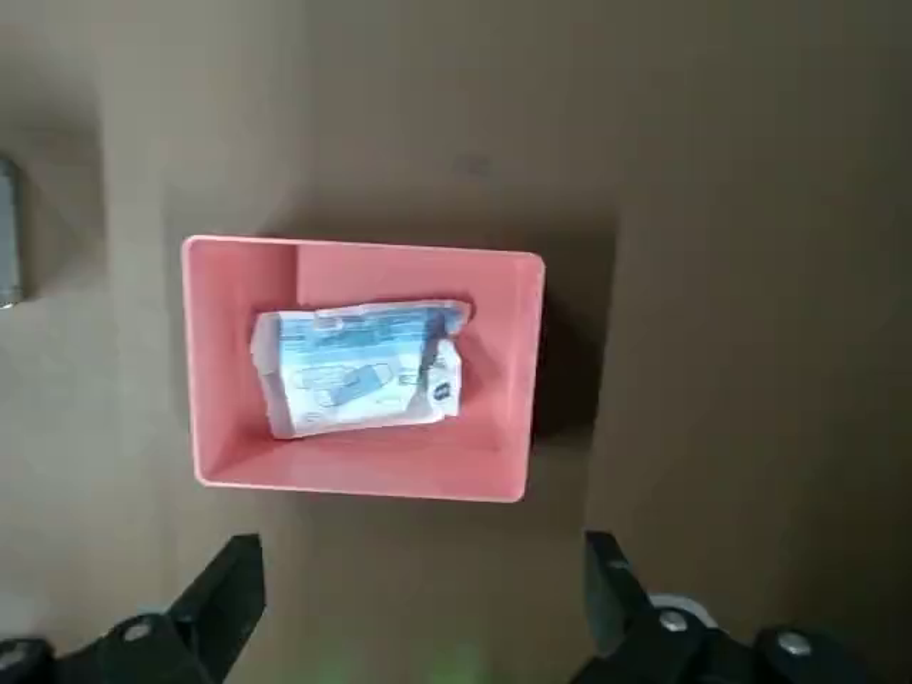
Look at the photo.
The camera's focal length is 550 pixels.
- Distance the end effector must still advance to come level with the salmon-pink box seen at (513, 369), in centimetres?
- 37.4 cm
